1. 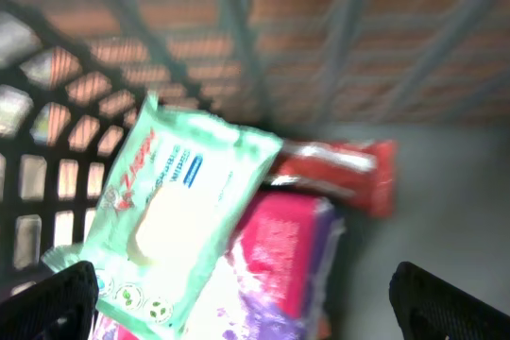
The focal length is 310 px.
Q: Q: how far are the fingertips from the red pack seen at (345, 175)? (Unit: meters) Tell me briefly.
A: Roughly 0.138 m.
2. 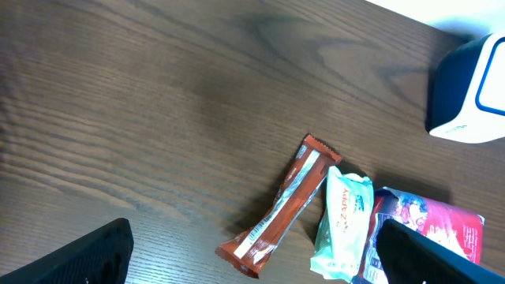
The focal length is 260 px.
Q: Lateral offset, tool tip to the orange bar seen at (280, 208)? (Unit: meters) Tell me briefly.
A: For the orange bar seen at (280, 208): 0.028 m to the right.
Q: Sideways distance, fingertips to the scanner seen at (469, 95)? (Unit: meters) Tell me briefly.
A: 0.253 m to the right, roughly.
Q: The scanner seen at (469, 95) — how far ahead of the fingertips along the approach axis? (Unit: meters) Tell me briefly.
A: Roughly 0.222 m.
